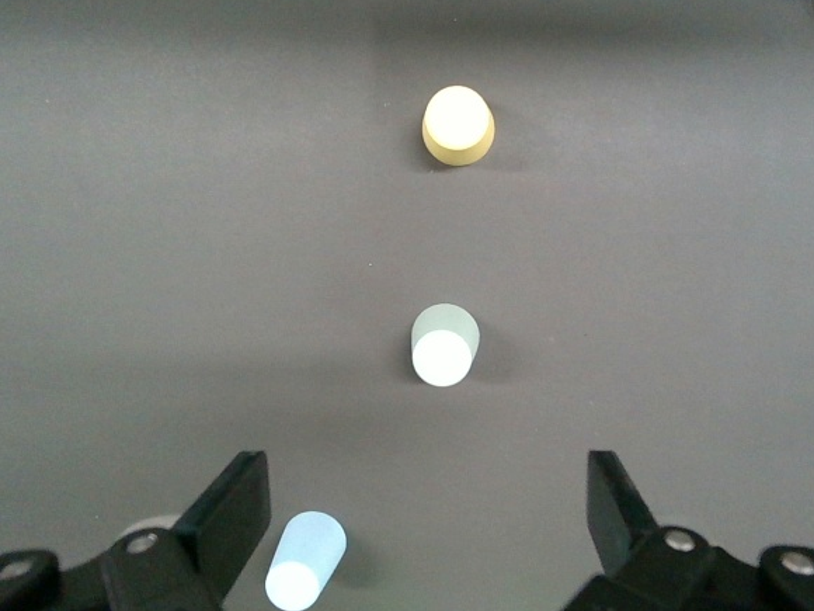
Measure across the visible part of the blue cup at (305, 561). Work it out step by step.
True size ≈ 6.7 cm
Endpoints: (276, 547), (332, 575)
Size in pixels = √((332 − 276)² + (575 − 547)²) = 63 px
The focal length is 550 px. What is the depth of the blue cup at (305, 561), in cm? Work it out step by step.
Distance from the camera = focal length × true size ÷ size in pixels = 550 × 6.7 ÷ 63 = 58.5 cm
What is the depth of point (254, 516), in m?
0.142
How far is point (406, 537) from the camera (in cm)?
63.7
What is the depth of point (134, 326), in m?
0.607
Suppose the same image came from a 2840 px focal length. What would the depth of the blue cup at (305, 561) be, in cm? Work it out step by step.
Distance from the camera = focal length × true size ÷ size in pixels = 2840 × 6.7 ÷ 63 = 302.0 cm
